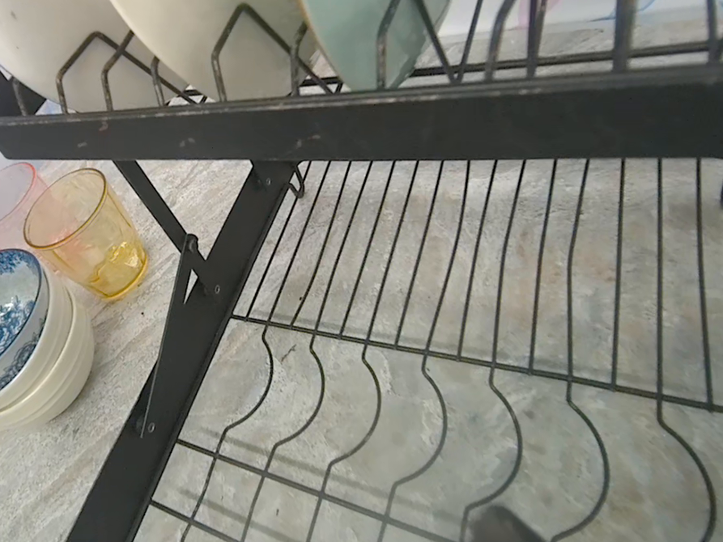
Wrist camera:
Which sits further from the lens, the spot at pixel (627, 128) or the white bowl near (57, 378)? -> white bowl near (57, 378)
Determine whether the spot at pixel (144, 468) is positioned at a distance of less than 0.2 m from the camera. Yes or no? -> no
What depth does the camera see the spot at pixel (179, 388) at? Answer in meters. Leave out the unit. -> 0.344
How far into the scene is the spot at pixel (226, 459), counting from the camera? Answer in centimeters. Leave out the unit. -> 34.7
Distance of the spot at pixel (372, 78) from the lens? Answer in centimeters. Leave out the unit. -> 13.7
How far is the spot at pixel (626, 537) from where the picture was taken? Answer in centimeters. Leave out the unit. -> 29.9
